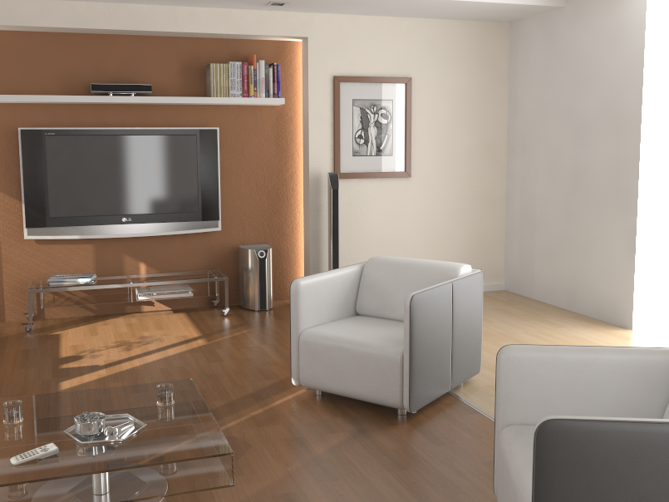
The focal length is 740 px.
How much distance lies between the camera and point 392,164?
661 cm

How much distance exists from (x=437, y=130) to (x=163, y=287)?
9.27 feet

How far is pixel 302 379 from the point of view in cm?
408

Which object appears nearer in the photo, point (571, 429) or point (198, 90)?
point (571, 429)

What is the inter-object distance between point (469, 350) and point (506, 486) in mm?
1787

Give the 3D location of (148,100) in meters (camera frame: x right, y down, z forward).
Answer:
(-1.50, -1.21, 5.86)

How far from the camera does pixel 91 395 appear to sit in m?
3.24

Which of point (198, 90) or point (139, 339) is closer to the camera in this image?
point (139, 339)

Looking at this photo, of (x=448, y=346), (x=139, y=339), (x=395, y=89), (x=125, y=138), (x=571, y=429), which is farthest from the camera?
(x=395, y=89)

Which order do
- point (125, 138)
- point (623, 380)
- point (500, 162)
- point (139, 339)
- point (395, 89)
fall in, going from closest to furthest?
1. point (623, 380)
2. point (139, 339)
3. point (125, 138)
4. point (395, 89)
5. point (500, 162)

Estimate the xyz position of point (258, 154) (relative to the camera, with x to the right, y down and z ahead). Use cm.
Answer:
(-67, -85, 644)

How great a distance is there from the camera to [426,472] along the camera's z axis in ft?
10.5

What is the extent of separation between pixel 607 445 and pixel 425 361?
1.82 m

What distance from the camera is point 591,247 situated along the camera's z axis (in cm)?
599

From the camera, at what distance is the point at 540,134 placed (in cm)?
652

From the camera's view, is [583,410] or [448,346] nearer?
[583,410]

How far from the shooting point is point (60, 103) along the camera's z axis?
5813mm

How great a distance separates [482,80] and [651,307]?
8.30ft

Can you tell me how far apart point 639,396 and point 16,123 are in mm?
4957

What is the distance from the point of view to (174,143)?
608 cm

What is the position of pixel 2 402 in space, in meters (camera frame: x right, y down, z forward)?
(-1.44, 0.65, 3.14)

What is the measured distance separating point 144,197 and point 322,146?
5.16 ft

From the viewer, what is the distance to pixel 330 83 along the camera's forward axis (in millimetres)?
6321
